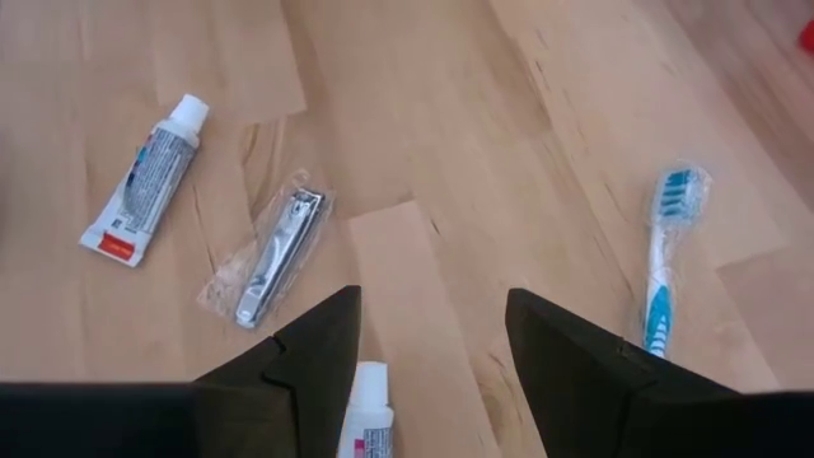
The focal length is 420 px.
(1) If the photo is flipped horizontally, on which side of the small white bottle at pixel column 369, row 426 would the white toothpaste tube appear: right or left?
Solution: Right
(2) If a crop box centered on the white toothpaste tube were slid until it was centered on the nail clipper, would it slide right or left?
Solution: Right
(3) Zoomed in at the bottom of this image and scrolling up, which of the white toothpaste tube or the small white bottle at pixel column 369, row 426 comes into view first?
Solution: The small white bottle
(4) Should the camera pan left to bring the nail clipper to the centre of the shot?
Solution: Yes
